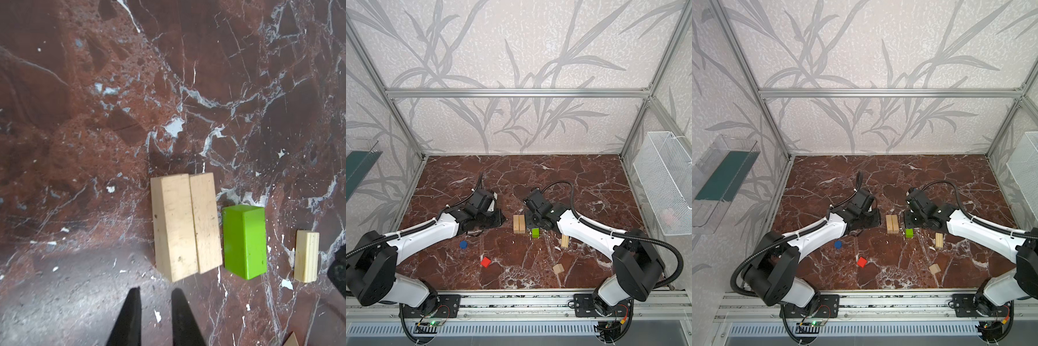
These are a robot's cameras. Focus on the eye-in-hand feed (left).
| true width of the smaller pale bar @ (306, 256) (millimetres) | 30 |
